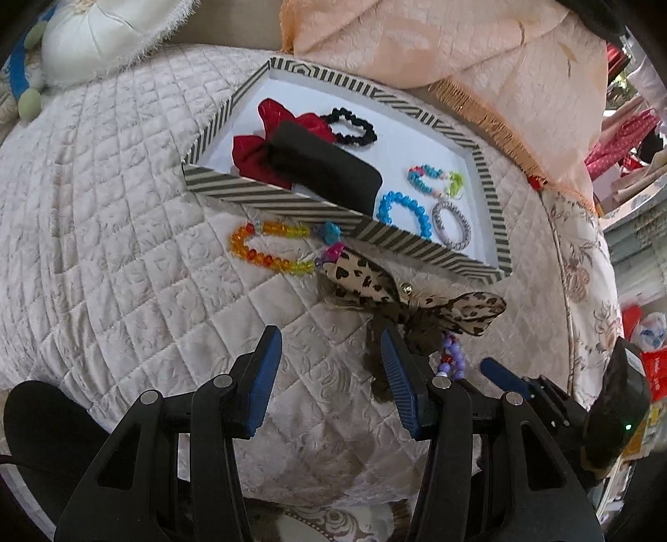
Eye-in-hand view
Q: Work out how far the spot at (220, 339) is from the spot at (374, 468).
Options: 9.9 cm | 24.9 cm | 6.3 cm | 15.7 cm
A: 15.7 cm
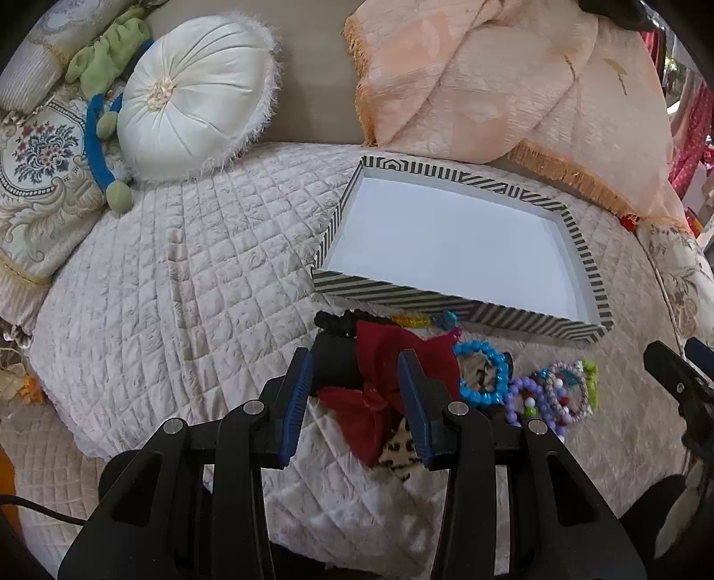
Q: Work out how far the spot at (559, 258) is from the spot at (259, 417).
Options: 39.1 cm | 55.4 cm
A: 39.1 cm
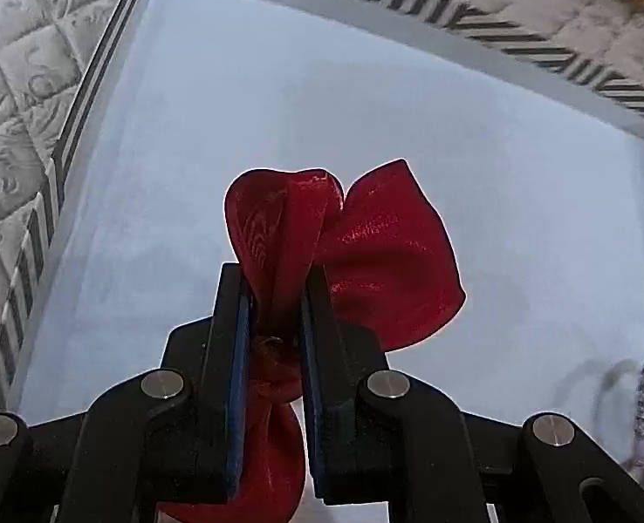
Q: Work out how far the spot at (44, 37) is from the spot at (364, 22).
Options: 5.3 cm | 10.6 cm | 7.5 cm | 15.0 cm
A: 15.0 cm
